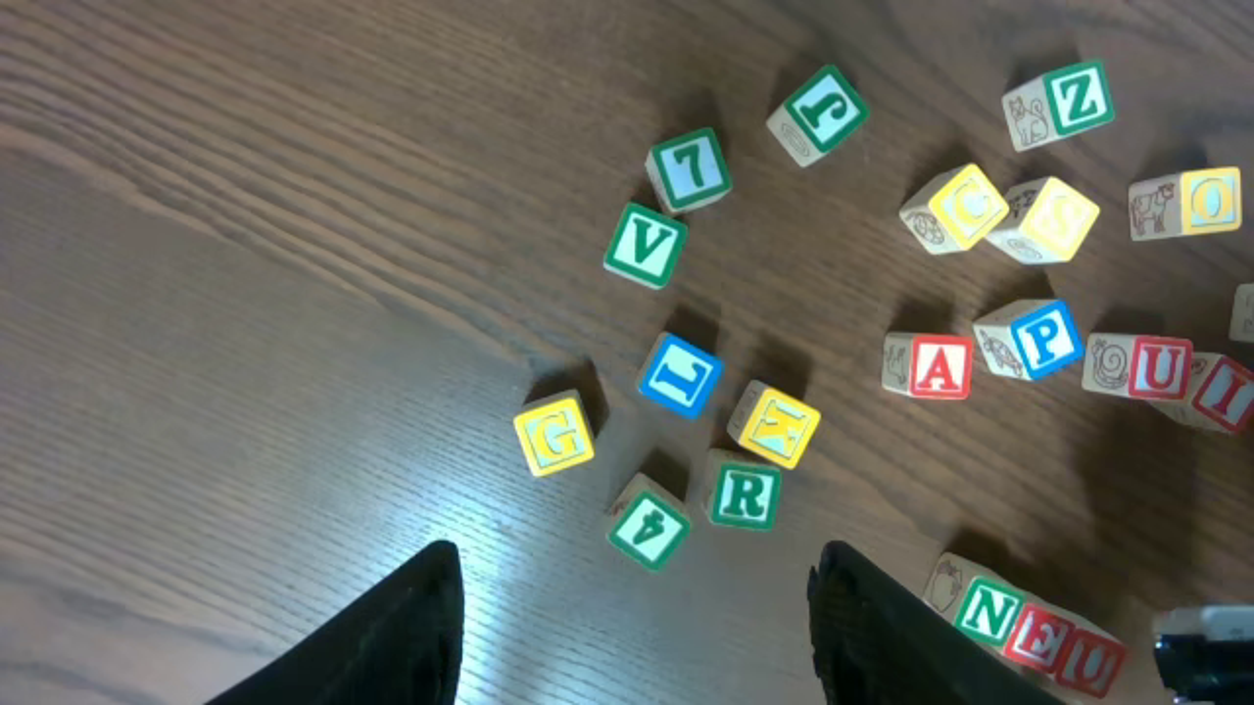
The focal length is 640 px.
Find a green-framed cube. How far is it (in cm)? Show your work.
Position in the image: (686, 165)
Edge pixels: (654, 185), (723, 159)
Apparent span = sqrt((723 - 654)**2 + (185 - 159)**2) = 74 px
Physical span ~ 3.4 cm
Distance from the camera = focal length * physical span / apparent span = 640 * 3.4 / 74 = 29.4 cm
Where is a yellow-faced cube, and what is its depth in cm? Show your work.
Position in the image: (551, 422)
Edge pixels: (542, 399), (566, 467)
Apparent span = sqrt((566 - 542)**2 + (467 - 399)**2) = 72 px
Physical span ~ 3.3 cm
Distance from the camera = focal length * physical span / apparent span = 640 * 3.3 / 72 = 29.3 cm
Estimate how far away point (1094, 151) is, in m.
0.325
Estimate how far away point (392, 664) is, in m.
0.070
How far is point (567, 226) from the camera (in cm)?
31.3
